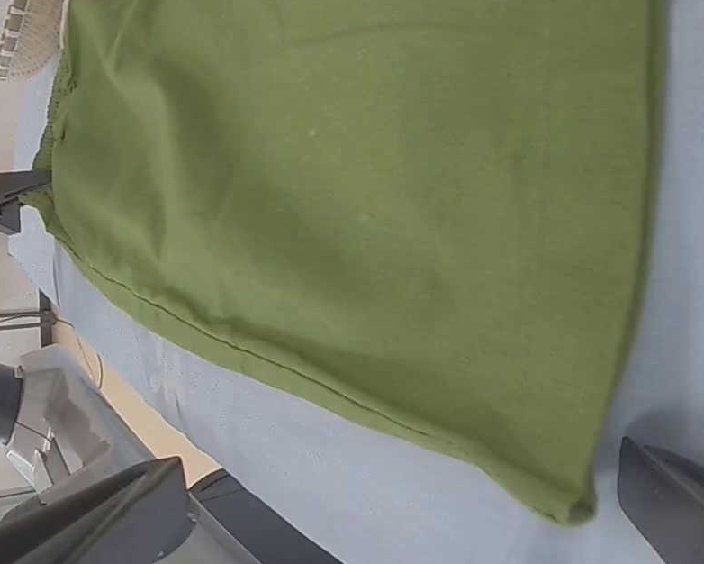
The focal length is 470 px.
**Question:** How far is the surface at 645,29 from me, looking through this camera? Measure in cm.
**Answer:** About 7.2 cm.

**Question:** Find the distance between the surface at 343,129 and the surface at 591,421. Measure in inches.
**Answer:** Looks like 4.0 in.

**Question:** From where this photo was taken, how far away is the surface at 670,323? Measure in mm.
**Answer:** Depth: 75 mm.

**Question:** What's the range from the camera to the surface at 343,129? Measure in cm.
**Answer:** It's 13.3 cm away.

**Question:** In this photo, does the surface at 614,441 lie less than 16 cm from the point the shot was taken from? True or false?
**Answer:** True.

